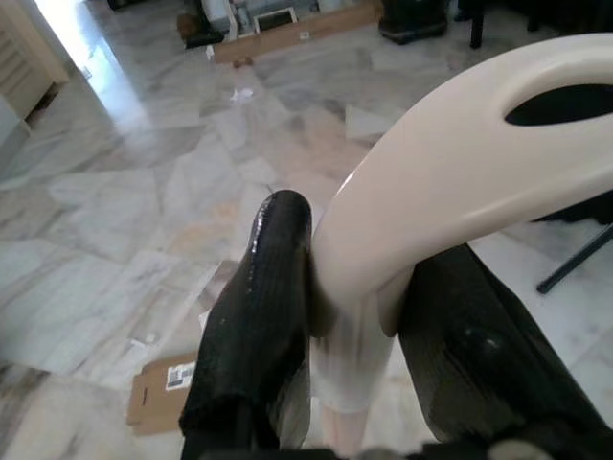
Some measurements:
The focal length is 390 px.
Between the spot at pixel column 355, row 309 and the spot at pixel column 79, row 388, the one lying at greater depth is the spot at pixel column 79, row 388.
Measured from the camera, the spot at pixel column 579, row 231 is 94 centimetres away.
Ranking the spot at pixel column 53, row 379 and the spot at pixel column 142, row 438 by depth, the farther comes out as the spot at pixel column 53, row 379.
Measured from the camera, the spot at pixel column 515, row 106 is 7 centimetres away.
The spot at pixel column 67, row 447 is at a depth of 84 centimetres.
